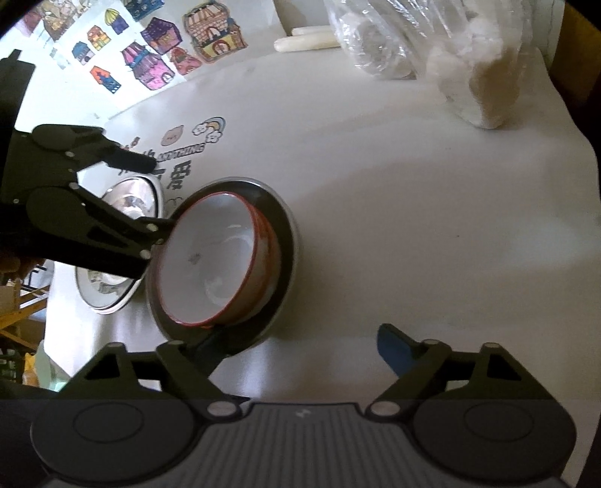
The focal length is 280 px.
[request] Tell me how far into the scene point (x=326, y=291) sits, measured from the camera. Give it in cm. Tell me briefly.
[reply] That's 19.9 centimeters.
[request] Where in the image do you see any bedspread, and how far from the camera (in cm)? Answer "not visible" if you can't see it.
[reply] not visible
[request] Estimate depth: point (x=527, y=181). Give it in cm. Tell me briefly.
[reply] Somewhere near 16.5 centimeters.
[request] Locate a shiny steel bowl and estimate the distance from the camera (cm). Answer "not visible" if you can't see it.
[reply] (x=113, y=297), 24.3 centimeters
